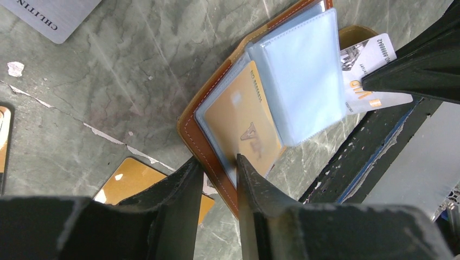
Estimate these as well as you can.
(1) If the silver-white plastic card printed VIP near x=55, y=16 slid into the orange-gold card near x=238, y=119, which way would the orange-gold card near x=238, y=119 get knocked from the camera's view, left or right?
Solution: right
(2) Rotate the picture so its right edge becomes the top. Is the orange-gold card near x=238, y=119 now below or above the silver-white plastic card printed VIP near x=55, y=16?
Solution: above
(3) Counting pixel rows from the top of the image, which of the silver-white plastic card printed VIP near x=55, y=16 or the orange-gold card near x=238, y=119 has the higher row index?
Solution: the orange-gold card
